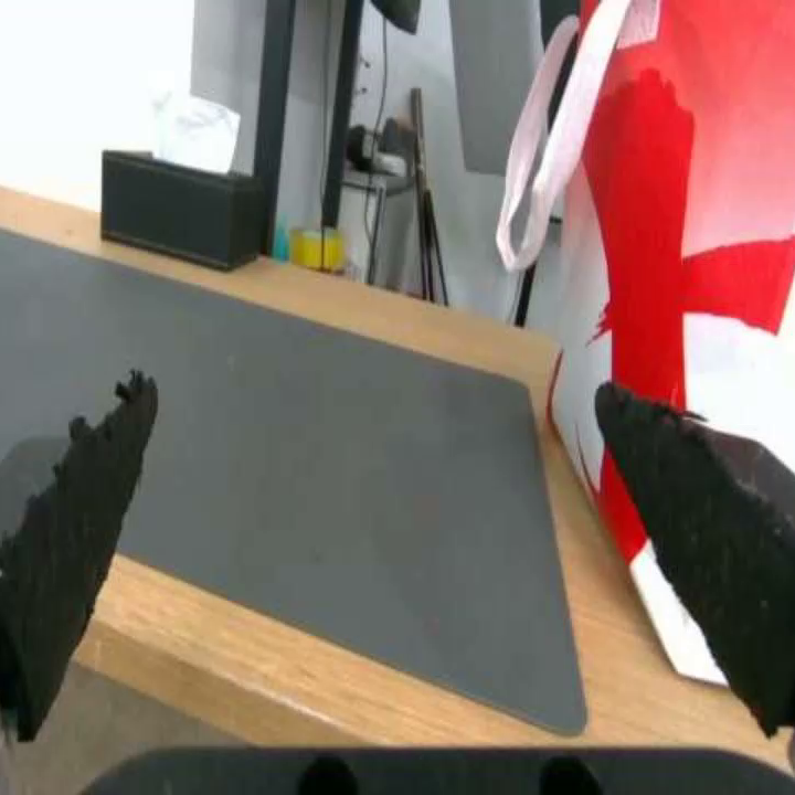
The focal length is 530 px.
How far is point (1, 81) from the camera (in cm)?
93.8
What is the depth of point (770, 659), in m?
0.08
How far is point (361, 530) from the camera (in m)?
0.33
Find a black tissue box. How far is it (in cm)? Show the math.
Pixel: (188, 213)
Edges: (102, 195), (261, 228)
Size in the image = √((261 − 102)² + (228 − 195)²) = 162 px
True size ≈ 23.6 cm
Distance from the camera = focal length × true size / size in the image = 530 × 23.6 / 162 = 77.2 cm
